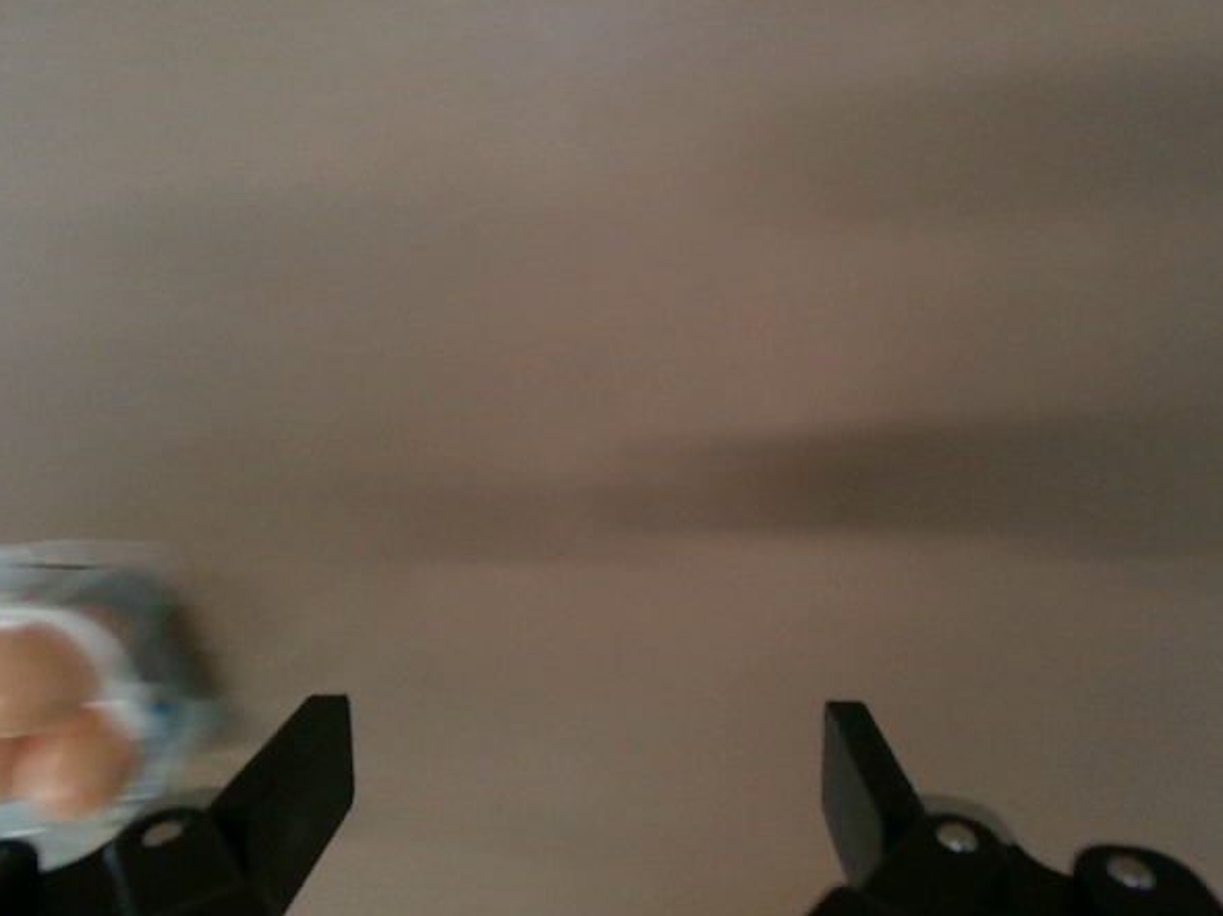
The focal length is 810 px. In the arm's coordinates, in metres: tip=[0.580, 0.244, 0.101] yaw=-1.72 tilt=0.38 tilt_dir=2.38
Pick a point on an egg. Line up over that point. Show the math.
Egg: pixel (73, 765)
Going straight down, the gripper lands at: (678, 491)
Offset right in the picture ≈ -0.228 m
Offset up in the picture ≈ -0.121 m
Picture right, in the arm's axes = (cos(yaw), sin(yaw)) = (cos(-1.72), sin(-1.72)) = (-0.149, -0.989)
Picture up, in the arm's axes = (-sin(yaw), cos(yaw)) = (0.989, -0.149)
Move = offset right × picture right + offset up × picture up = -0.228 × (-0.149, -0.989) + (-0.121) × (0.989, -0.149) = (-0.086, 0.244) m
Target = tip + move = (0.580, 0.244) + (-0.086, 0.244) = (0.494, 0.488) m
Length of the move = √((-0.086)² + 0.244²) = 0.259 m
Lined up already (within 0.02 m)? 0.259 ≥ 0.02, so no
